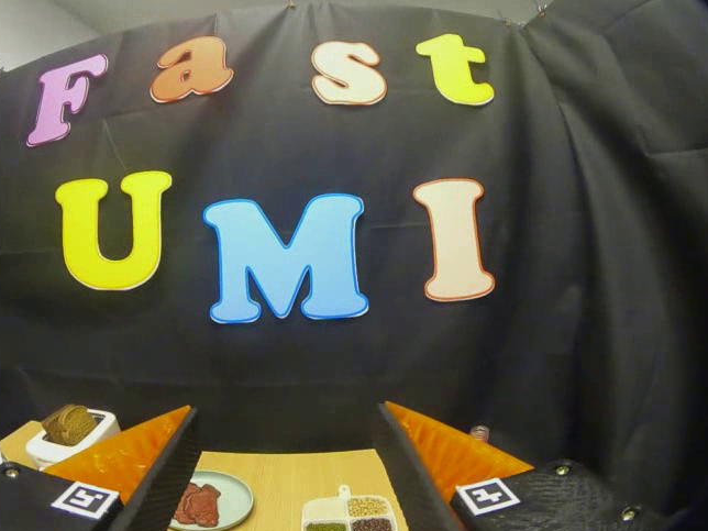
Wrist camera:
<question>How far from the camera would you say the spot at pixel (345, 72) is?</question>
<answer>I'd estimate 0.80 m.</answer>
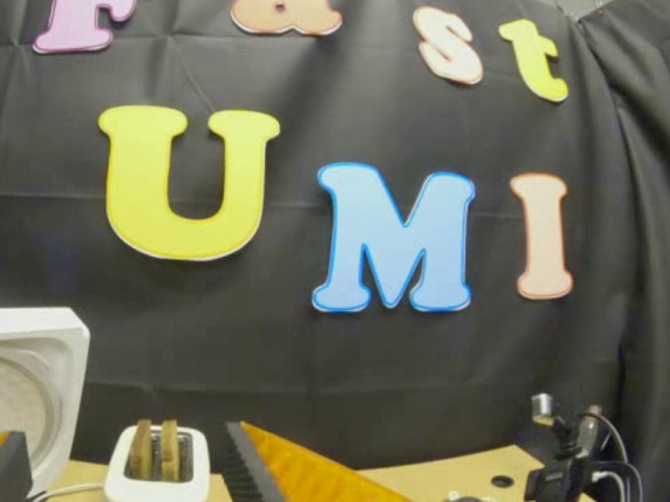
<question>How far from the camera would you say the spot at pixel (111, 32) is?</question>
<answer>I'd estimate 0.78 m.</answer>
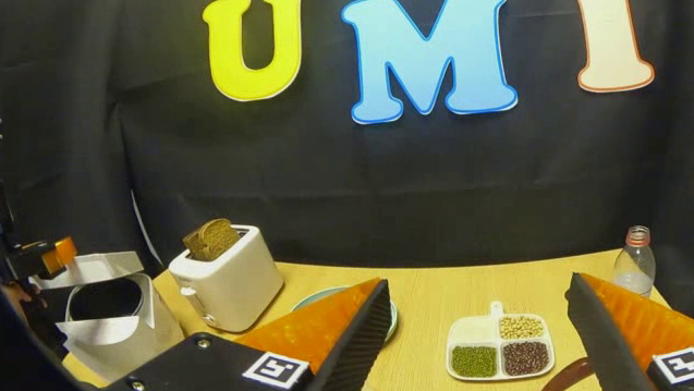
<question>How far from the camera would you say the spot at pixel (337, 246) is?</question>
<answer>I'd estimate 0.87 m.</answer>
